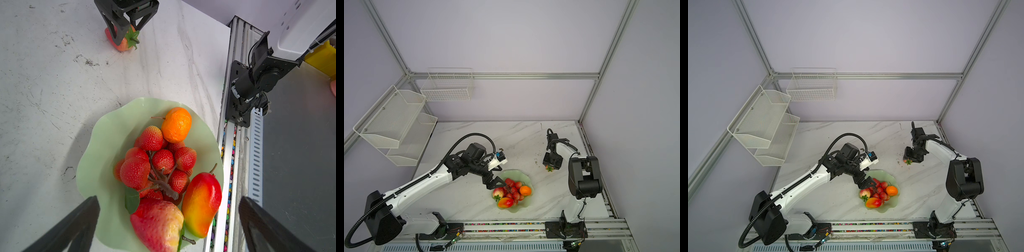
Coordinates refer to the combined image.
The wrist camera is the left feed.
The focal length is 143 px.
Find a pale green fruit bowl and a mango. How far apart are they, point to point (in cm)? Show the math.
Pale green fruit bowl: at (107, 153), depth: about 22.9 cm
Mango: at (201, 204), depth: about 19.8 cm
Difference across the image: about 15.6 cm
Depth difference = 22.9 - 19.8 = 3.1 cm
Distance = sqrt(difference across the image^2 + depth difference^2) = sqrt(15.6^2 + 3.1^2) = 15.9 cm
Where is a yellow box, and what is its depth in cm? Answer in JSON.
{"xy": [326, 59], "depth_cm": 56.0}
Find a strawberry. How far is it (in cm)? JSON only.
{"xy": [120, 41], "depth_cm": 29.0}
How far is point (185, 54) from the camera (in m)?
0.401
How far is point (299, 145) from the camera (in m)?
0.424
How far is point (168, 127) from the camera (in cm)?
23.2
